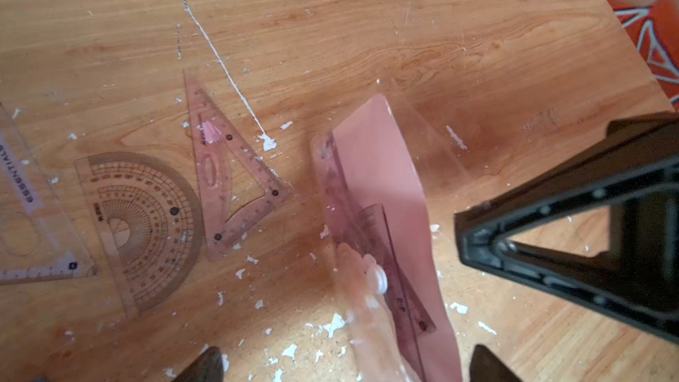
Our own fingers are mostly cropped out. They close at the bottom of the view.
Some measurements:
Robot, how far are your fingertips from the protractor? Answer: 15.2 cm
